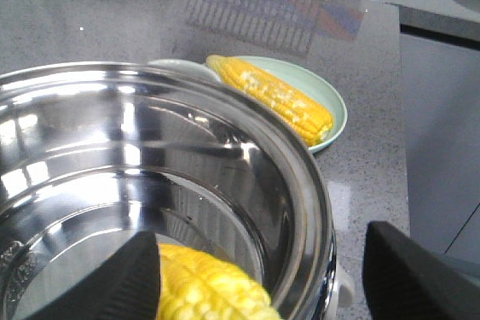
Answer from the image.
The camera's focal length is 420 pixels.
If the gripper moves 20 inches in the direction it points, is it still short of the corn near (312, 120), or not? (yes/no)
no
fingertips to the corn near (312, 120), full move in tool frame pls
right by 2.4 inches, down by 2.6 inches, forward by 12.7 inches
